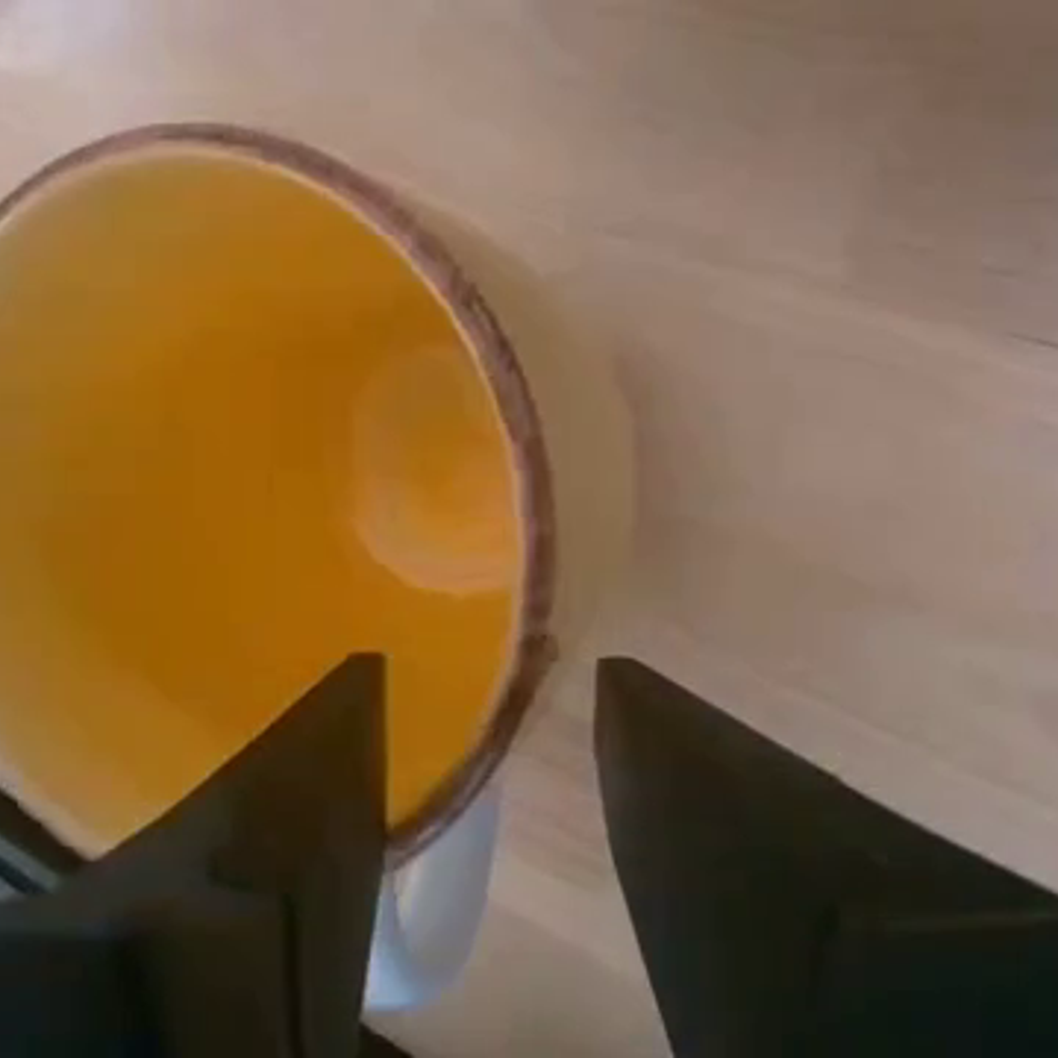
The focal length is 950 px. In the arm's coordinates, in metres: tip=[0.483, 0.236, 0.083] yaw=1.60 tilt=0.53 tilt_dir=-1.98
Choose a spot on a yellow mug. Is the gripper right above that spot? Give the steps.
Yellow mug: pixel (236, 427)
Going straight down, the gripper lands at: (680, 565)
Error right in the picture ≈ -0.065 m
Error up in the picture ≈ 0.027 m
Picture right, in the arm's axes = (cos(yaw), sin(yaw)) = (cos(1.60), sin(1.60)) = (-0.029, 1.000)
Picture up, in the arm's axes = (-sin(yaw), cos(yaw)) = (-1.000, -0.029)
Move = error right × picture right + error up × picture up = -0.065 × (-0.029, 1.000) + 0.027 × (-1.000, -0.029) = (-0.025, -0.066) m
Goal = tip + move = (0.483, 0.236) + (-0.025, -0.066) = (0.458, 0.170) m
Distance to move = √((-0.025)² + (-0.066)²) = 0.071 m
Lined up (within 0.02 m)? 0.071 ≥ 0.02, so no
